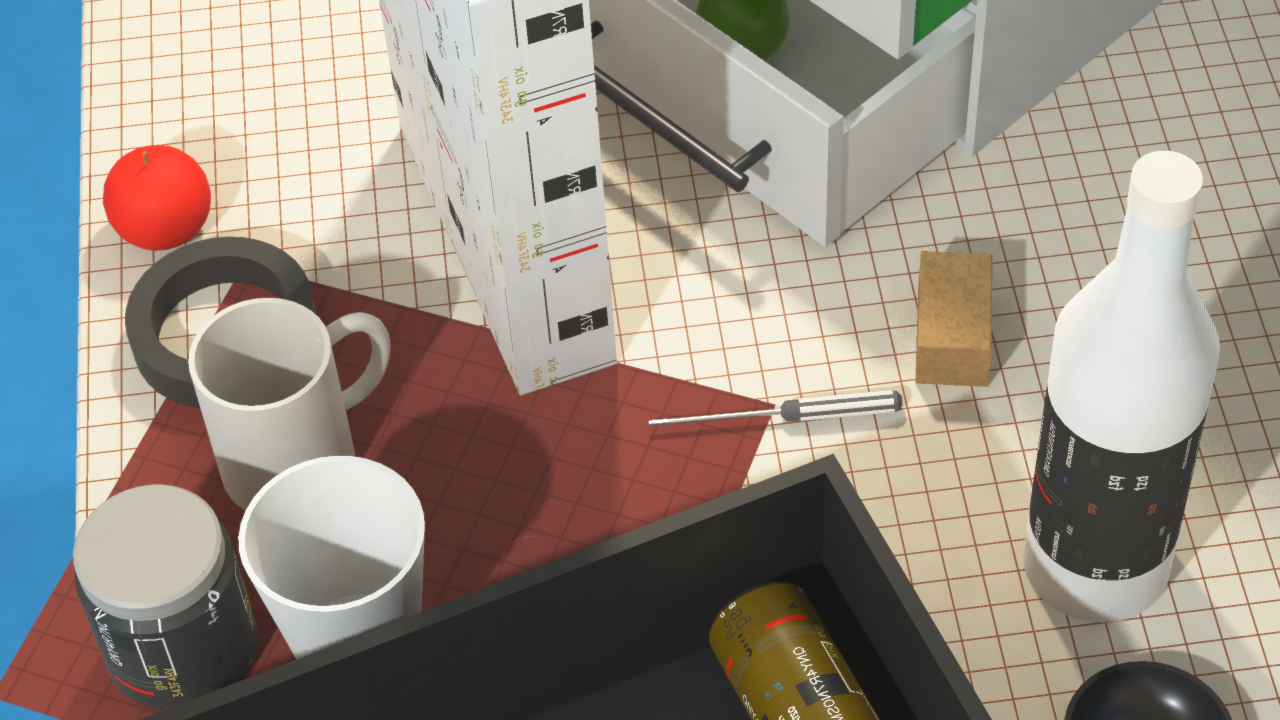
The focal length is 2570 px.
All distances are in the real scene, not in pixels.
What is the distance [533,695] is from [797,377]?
0.834 ft

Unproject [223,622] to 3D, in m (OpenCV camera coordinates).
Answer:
(-0.205, 0.129, 1.268)

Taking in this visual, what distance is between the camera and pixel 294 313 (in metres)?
1.343

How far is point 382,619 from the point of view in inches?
48.89

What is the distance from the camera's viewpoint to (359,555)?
4.327ft

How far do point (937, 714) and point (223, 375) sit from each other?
1.402ft

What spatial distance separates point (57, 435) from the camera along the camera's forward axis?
7.587 feet

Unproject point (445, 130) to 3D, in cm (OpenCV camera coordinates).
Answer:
(-10.4, -12.3, 137.4)

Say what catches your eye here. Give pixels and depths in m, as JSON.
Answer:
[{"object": "box", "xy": [954, 319], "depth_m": 1.397}, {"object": "bottle", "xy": [1124, 411], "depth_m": 1.174}]

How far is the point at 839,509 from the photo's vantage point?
123.4 centimetres

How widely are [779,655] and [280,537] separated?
259 mm

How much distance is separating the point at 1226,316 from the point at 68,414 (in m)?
1.230

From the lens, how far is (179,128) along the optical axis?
155.4 cm

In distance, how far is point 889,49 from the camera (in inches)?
55.08

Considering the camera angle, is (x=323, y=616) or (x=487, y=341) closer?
(x=323, y=616)

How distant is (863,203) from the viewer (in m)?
1.473

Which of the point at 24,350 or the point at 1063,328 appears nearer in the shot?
the point at 1063,328

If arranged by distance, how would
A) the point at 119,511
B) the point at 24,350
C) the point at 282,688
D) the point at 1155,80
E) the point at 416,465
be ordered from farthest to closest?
the point at 24,350 → the point at 1155,80 → the point at 416,465 → the point at 119,511 → the point at 282,688
